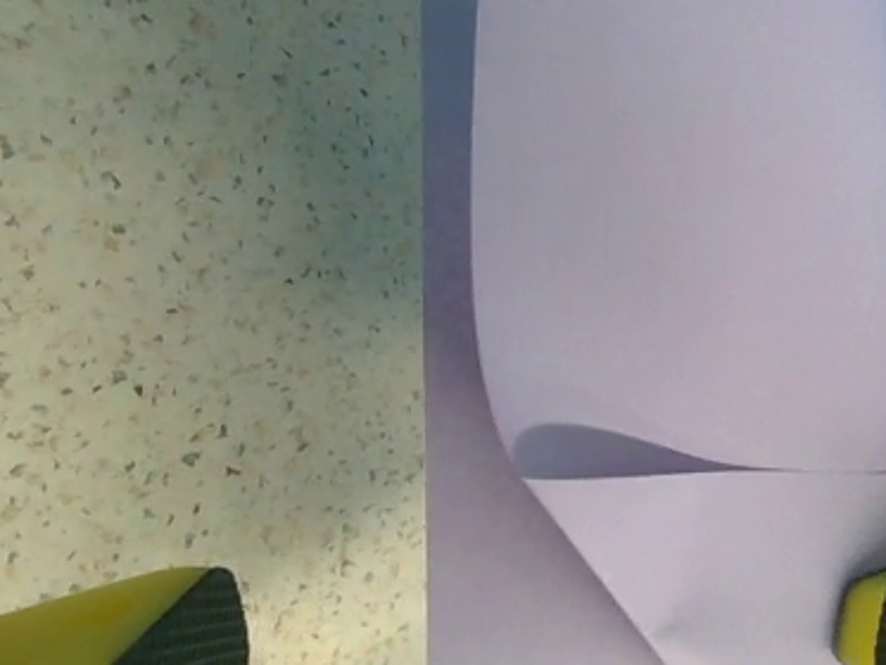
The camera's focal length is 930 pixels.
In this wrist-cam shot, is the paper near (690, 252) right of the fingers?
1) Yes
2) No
1) Yes
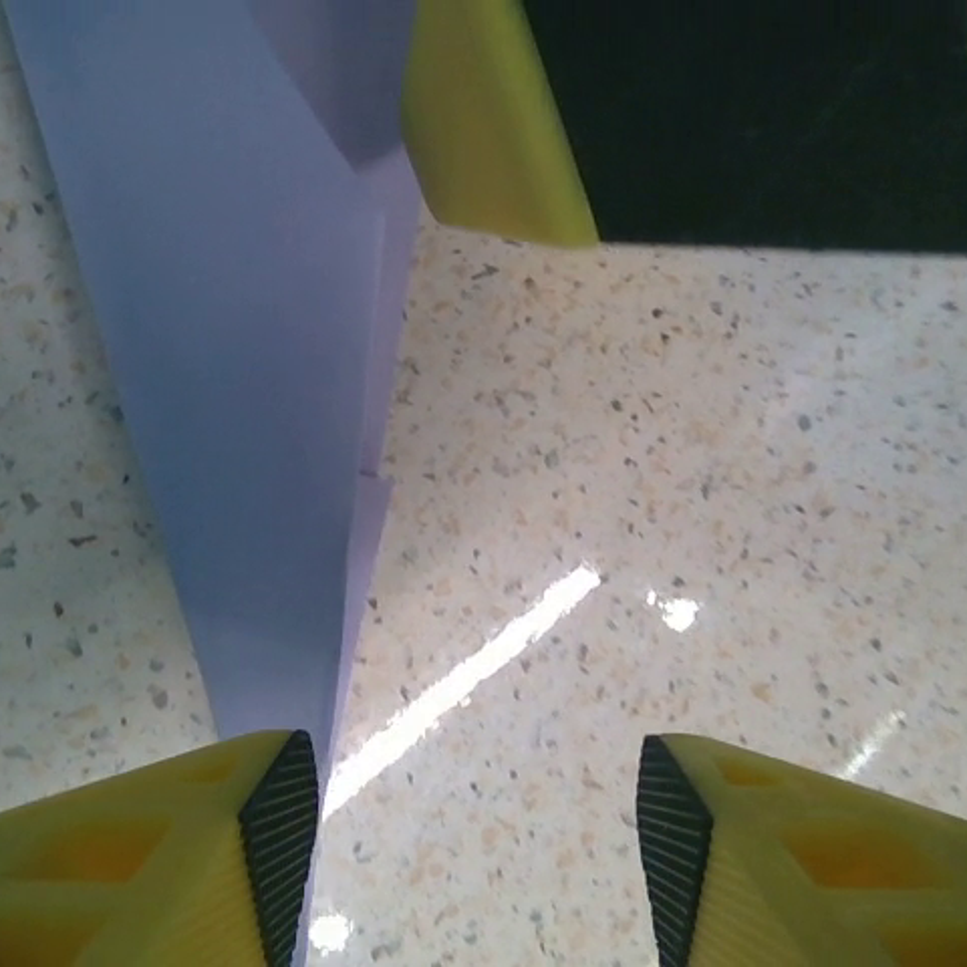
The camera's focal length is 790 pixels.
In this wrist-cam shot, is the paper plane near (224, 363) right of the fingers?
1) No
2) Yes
1) No
